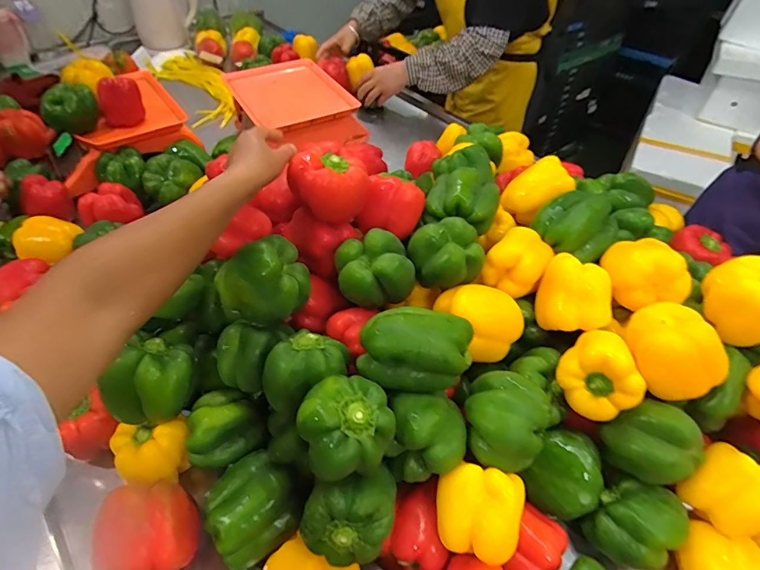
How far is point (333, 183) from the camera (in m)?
0.520
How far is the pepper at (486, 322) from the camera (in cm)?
55.0
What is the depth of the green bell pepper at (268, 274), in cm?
51.9
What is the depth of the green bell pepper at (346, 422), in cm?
41.5
